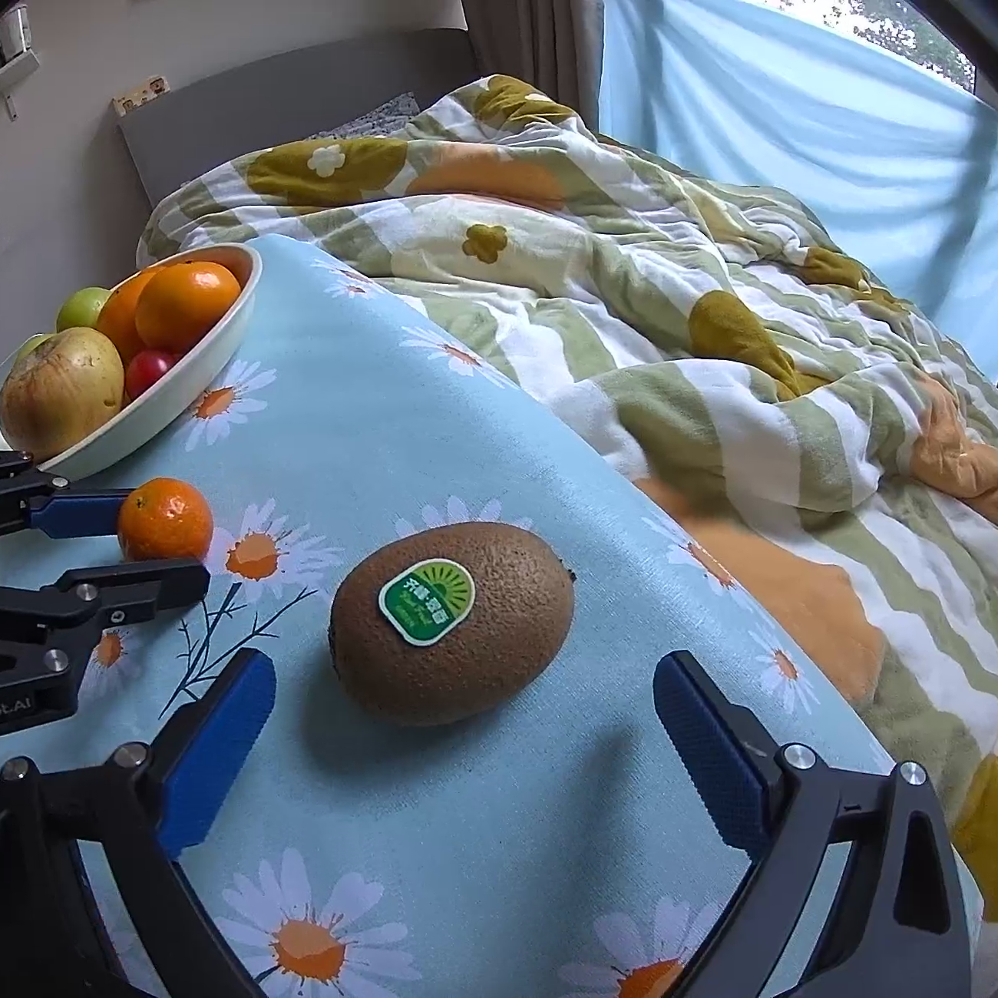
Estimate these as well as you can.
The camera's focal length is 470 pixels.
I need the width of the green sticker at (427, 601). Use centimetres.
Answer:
Just about 2.1 cm.
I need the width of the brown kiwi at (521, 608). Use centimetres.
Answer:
Just about 6.4 cm.
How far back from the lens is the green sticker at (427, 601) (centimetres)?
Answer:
Approximately 10.5 cm.
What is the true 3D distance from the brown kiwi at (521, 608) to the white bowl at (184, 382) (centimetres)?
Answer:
About 17.8 cm apart.
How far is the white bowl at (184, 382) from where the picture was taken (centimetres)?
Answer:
18.0 cm or so.
